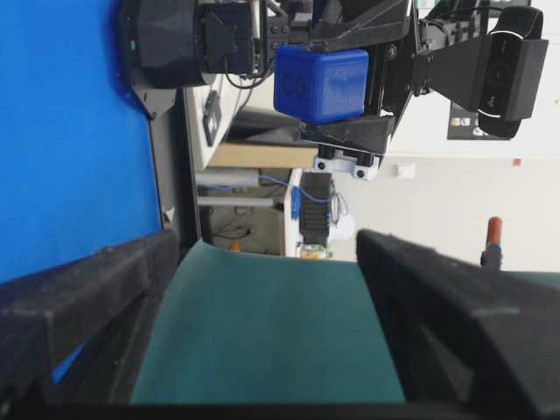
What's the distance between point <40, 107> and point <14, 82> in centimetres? 4.6
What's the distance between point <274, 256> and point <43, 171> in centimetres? 49.0
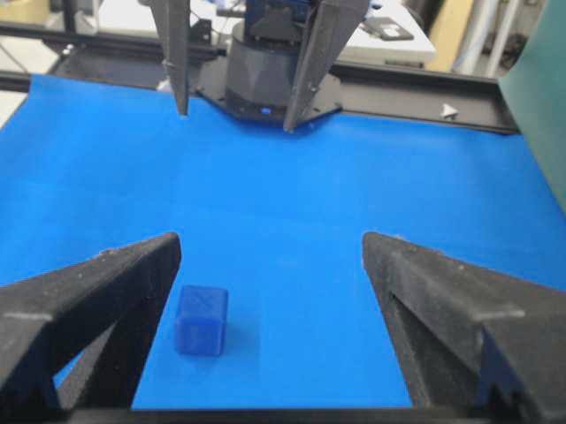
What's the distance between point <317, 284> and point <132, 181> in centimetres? 22.8
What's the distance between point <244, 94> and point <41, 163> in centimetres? 26.9
